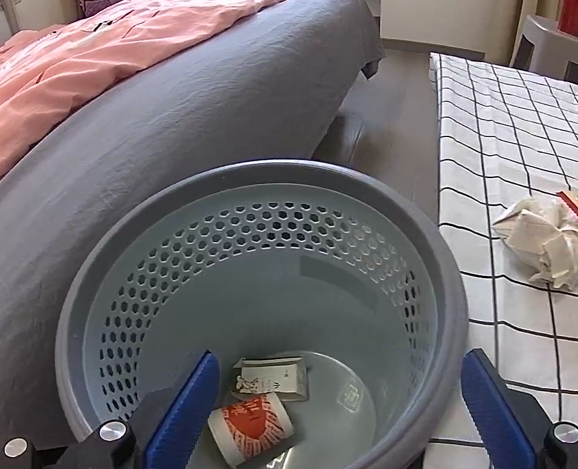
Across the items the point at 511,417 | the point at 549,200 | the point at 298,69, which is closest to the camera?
the point at 511,417

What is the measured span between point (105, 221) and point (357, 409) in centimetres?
32.9

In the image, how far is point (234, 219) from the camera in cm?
33.4

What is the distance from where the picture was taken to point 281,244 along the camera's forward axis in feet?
1.162

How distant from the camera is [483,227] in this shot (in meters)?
0.255

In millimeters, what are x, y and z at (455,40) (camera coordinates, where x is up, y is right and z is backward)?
(1078, 851, -1665)

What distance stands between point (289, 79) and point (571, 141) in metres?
0.448

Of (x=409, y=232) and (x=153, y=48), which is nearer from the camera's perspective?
(x=409, y=232)

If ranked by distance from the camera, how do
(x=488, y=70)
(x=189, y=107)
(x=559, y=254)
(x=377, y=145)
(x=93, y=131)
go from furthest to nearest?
(x=377, y=145) > (x=488, y=70) > (x=189, y=107) > (x=93, y=131) > (x=559, y=254)

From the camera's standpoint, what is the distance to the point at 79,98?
41.9 cm

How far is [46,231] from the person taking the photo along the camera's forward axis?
0.922ft

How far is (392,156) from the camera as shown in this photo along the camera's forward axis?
1146mm

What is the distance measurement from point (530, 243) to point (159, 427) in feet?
0.740

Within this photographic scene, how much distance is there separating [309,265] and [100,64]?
15.82 inches

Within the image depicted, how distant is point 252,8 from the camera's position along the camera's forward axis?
0.659 metres

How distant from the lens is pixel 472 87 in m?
0.426

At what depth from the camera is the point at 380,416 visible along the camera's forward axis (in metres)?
0.359

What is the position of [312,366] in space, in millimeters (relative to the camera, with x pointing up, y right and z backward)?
(-157, 26, -426)

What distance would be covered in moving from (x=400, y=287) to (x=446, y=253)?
0.068 meters

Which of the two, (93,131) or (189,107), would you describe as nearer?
(93,131)

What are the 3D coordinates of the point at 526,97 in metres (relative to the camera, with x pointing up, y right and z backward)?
(0.207, 0.330, -0.427)

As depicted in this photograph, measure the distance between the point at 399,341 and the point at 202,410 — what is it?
23.2cm

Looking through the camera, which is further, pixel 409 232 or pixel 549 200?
pixel 549 200
